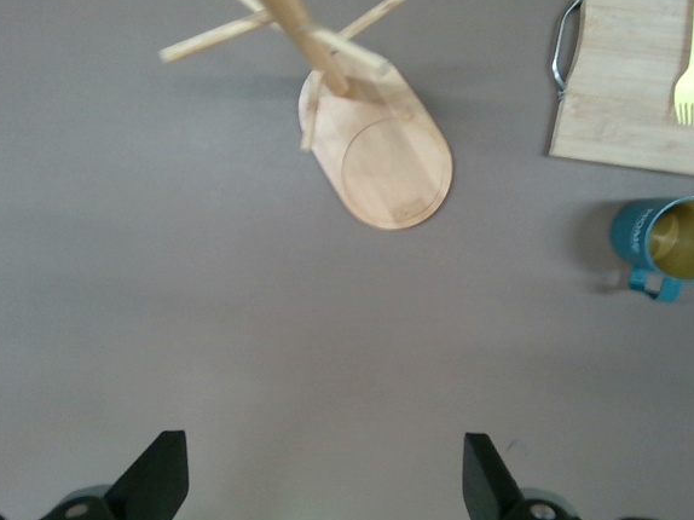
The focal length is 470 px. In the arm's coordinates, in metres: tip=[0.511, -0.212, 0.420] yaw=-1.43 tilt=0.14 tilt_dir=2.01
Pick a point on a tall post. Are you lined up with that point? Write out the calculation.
Tall post: pixel (317, 53)
Going straight down, the gripper lands at: (391, 288)
Gap right in the picture ≈ -0.051 m
Gap up in the picture ≈ 0.224 m
Picture right, in the arm's axes = (cos(yaw), sin(yaw)) = (cos(-1.43), sin(-1.43)) = (0.140, -0.990)
Picture up, in the arm's axes = (-sin(yaw), cos(yaw)) = (0.990, 0.140)
Move = gap right × picture right + gap up × picture up = -0.051 × (0.140, -0.990) + 0.224 × (0.990, 0.140) = (0.215, 0.082) m
Goal = tip + move = (0.511, -0.212) + (0.215, 0.082) = (0.726, -0.130) m
Distance to move = √(0.215² + 0.082²) = 0.230 m
Lined up (within 0.02 m)? 0.230 ≥ 0.02, so no
